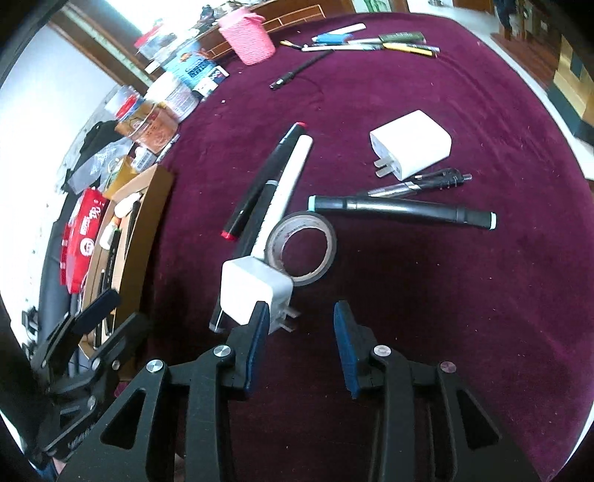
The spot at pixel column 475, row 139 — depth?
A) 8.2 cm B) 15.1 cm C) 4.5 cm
B)
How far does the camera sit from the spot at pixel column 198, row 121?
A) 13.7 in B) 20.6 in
A)
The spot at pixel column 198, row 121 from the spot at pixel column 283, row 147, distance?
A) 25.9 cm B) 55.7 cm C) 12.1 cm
A)
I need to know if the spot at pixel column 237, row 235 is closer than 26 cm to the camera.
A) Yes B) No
A)
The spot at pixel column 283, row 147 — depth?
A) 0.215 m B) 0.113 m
A)
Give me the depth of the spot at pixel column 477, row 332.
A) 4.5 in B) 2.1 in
A)
